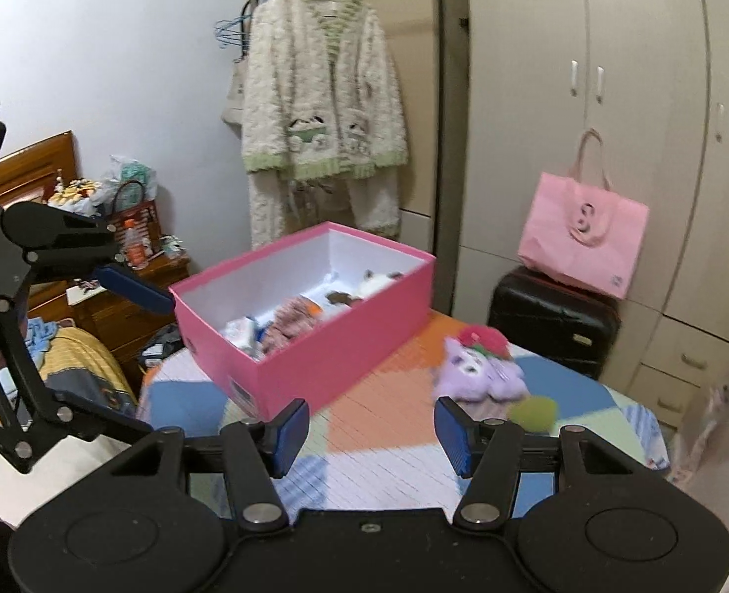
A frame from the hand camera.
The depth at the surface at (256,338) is 18.1 in.
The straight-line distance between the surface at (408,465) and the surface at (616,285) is 28.9 in.
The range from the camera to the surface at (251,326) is 18.1 in.
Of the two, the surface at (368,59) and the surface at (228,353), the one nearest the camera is the surface at (228,353).
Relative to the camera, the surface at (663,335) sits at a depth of 32.3 in.
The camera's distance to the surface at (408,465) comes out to 12.7 in.
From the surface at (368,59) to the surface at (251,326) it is 38.7 in.
